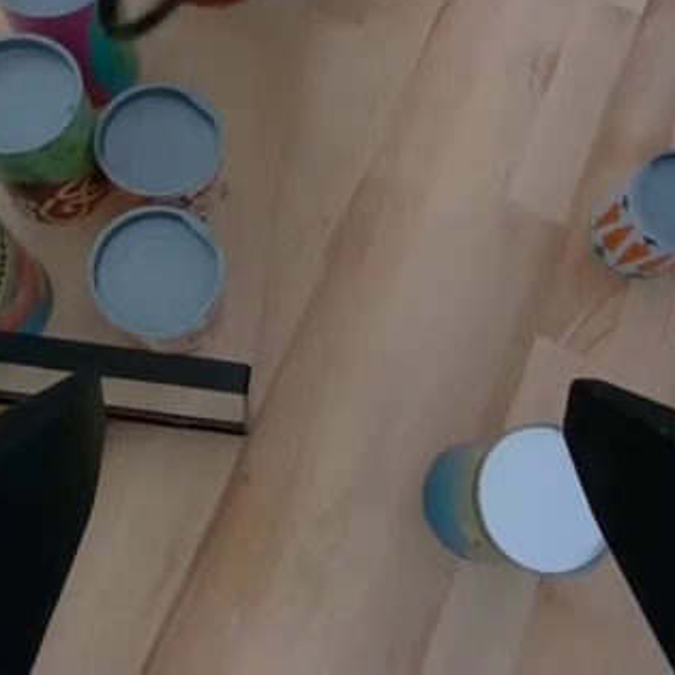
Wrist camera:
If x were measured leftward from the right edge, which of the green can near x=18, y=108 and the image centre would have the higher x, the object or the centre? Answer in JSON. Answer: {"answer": "the object"}
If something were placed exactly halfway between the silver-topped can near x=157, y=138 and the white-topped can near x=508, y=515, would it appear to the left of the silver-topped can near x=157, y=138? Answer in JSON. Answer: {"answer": "no"}
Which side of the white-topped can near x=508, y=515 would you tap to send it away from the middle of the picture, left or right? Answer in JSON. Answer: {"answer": "left"}
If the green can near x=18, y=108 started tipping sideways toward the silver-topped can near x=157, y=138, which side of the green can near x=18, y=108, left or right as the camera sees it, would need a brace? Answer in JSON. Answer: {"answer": "right"}
